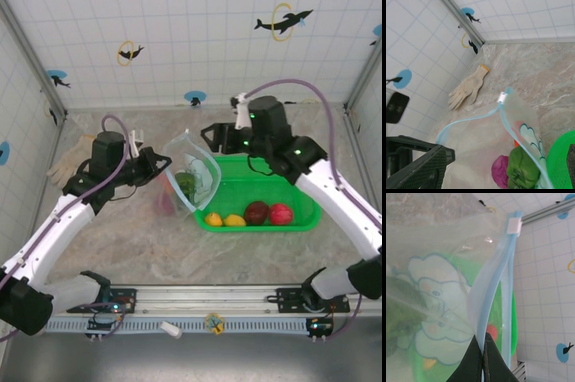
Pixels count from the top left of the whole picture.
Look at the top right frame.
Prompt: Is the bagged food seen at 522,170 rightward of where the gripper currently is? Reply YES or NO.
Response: YES

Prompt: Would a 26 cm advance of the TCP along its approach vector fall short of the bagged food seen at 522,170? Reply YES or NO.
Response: NO

